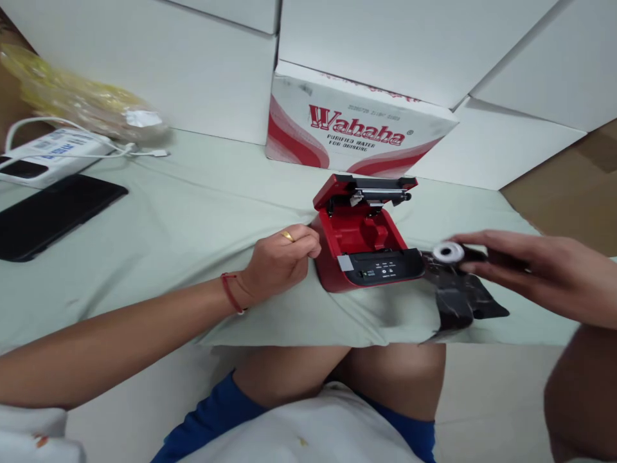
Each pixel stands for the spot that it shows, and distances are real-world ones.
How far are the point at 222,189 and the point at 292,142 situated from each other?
0.618ft

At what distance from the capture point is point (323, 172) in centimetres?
46.7

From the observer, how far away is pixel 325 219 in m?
0.281

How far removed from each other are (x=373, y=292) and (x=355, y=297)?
0.111 ft

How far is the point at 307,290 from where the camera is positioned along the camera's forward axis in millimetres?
294

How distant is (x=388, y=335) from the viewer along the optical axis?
0.290m

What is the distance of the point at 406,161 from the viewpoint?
458 mm

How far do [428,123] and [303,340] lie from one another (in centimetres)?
51.2

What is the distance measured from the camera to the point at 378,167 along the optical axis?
1.564 feet

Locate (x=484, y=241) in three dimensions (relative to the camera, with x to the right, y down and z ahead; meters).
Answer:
(0.167, 0.012, 0.184)

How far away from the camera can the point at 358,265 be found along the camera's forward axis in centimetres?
24.1

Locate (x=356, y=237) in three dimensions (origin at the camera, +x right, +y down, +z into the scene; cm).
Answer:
(8.3, 1.3, 35.1)

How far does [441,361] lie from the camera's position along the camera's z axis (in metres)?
0.362

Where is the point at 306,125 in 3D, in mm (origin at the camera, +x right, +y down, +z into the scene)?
(-3, -253, 368)

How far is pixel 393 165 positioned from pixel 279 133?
0.885ft

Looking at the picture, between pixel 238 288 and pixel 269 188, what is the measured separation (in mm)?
245

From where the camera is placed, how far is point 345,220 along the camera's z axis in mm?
354
